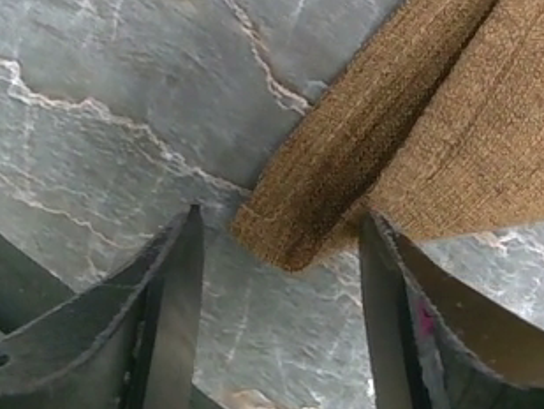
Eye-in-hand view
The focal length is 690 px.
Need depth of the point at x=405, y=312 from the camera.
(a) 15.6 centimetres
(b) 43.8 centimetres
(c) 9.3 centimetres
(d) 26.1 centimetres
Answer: c
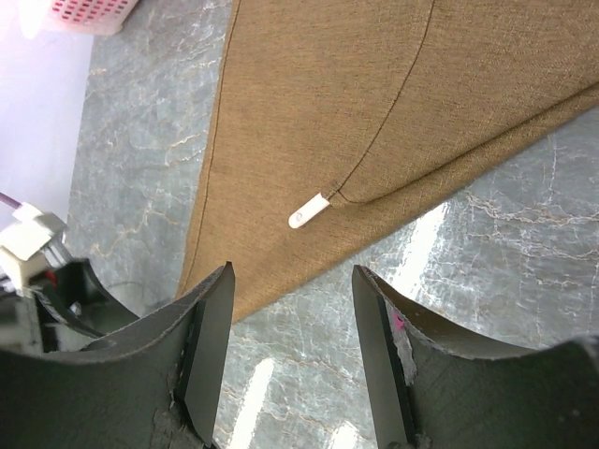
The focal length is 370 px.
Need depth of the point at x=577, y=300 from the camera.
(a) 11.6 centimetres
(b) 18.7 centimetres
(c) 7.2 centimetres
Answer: b
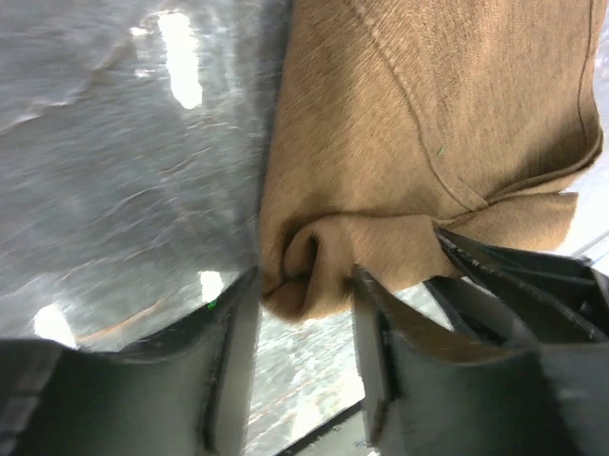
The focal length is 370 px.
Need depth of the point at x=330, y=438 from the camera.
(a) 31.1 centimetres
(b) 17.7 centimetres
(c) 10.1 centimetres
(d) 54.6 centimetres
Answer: a
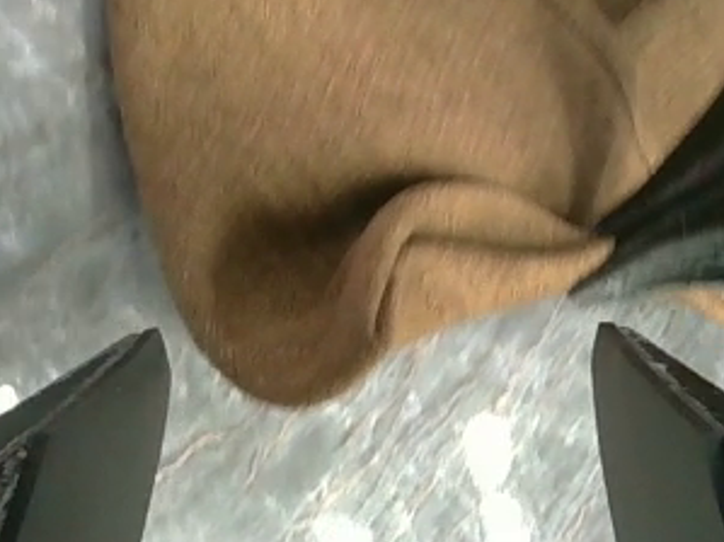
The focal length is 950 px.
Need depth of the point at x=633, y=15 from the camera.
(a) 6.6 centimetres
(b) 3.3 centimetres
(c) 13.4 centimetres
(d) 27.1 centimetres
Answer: d
